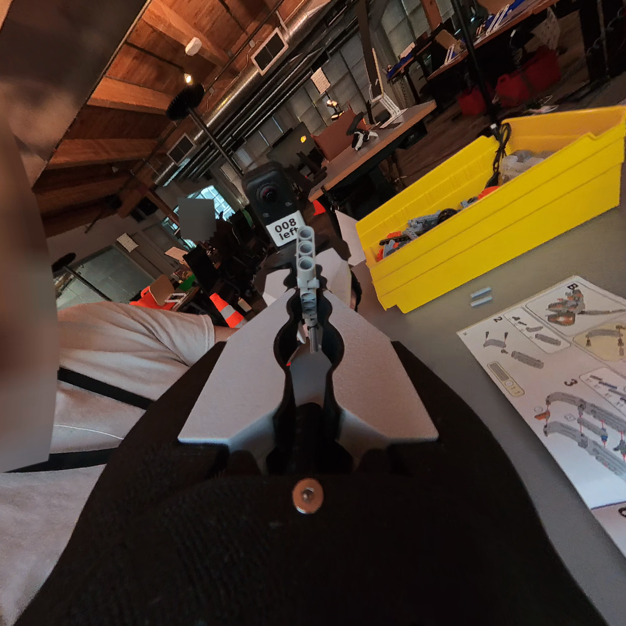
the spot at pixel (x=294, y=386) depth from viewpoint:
0.44 m
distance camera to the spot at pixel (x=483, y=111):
3.38 m
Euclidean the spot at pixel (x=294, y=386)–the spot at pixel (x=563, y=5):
2.97 m
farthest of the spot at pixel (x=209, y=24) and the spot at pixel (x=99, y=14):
The spot at pixel (x=209, y=24)
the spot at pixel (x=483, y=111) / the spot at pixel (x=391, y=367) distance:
4.73 m
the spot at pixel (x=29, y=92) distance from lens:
2.19 m
